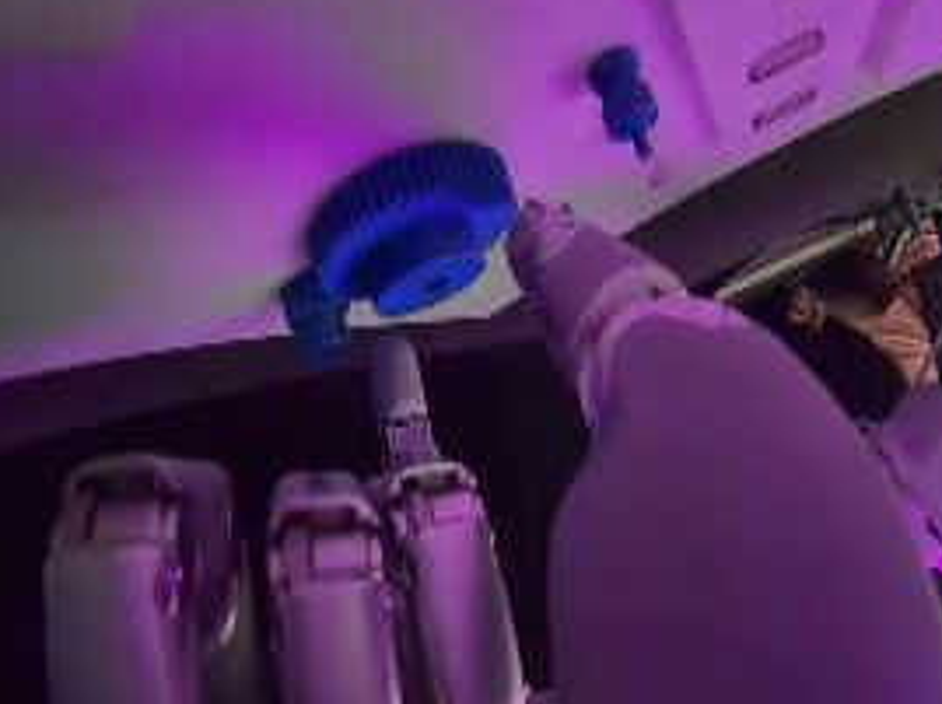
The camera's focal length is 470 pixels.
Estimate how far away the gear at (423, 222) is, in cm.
12.1
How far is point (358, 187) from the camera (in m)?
0.103
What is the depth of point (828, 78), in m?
0.124
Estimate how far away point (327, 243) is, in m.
0.109
